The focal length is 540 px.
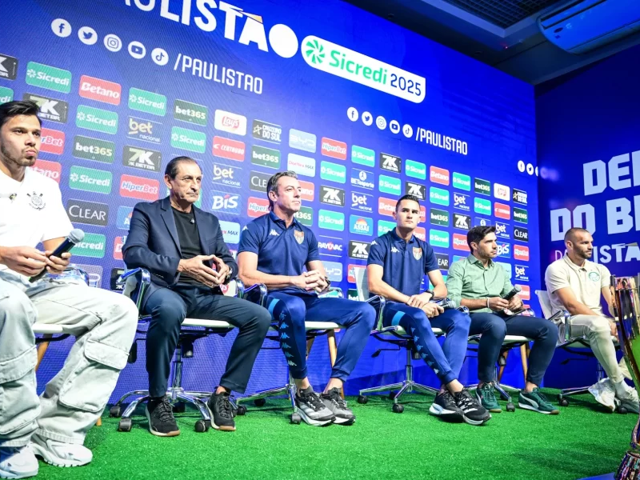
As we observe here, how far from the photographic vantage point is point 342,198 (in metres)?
4.68

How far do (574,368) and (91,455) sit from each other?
524 centimetres

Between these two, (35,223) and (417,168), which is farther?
(417,168)

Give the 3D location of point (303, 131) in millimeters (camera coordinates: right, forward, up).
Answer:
(-141, 4557, 919)

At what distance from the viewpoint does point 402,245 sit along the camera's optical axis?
384cm

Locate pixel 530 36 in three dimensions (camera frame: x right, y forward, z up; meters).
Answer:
(2.43, 6.34, 2.36)

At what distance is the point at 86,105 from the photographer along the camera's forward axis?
3.47 m

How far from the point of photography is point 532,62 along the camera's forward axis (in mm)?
6756

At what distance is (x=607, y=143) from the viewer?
234 inches

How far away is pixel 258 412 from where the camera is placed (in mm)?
3064

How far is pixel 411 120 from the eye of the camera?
5.44m

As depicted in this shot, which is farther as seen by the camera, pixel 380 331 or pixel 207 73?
pixel 207 73

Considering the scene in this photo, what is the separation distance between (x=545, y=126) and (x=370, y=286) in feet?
13.8

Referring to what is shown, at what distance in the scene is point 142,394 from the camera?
9.62ft

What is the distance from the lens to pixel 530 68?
6847 mm

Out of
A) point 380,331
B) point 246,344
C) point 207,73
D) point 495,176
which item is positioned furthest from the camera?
point 495,176

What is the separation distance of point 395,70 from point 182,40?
227cm

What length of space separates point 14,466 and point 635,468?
4.98ft

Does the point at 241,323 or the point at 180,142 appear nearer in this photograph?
the point at 241,323

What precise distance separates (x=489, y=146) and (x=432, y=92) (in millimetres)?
972

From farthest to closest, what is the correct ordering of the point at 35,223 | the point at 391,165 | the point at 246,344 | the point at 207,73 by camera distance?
the point at 391,165
the point at 207,73
the point at 246,344
the point at 35,223

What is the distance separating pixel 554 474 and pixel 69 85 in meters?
3.40

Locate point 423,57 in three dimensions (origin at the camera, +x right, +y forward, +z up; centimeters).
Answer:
(108, 567, 191)
